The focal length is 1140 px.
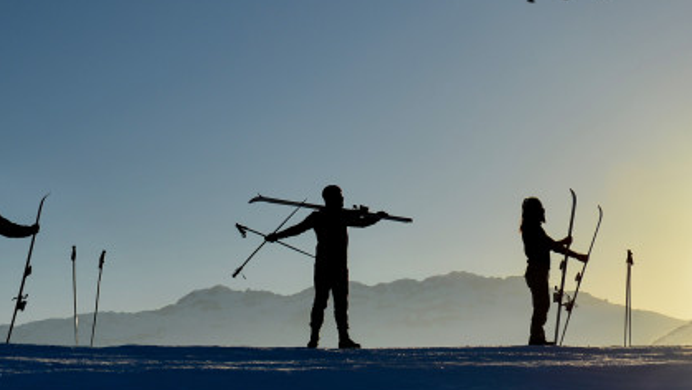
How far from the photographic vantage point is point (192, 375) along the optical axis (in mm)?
8365

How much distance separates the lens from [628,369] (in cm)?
874

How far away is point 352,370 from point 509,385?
4.60 feet

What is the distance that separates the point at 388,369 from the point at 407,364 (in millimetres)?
867

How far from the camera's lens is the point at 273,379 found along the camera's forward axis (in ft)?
27.0

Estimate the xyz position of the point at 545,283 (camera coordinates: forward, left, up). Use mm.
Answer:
(18731, -3276, -1450)

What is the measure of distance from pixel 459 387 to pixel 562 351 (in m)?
4.74

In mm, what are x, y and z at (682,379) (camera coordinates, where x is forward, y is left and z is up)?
(8307, -2450, -1340)

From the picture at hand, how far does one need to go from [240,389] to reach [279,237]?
32.4ft

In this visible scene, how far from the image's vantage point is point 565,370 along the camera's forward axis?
8660 millimetres

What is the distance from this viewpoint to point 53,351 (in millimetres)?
12309

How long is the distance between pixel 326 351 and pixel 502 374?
4.61 metres

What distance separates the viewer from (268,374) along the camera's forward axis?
8.46 m

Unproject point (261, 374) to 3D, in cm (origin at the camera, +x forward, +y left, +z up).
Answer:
(846, 61, -131)

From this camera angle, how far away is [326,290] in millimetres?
17012

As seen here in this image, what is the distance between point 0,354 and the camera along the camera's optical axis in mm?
11352

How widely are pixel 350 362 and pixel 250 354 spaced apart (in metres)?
1.83

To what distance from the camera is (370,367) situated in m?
9.37
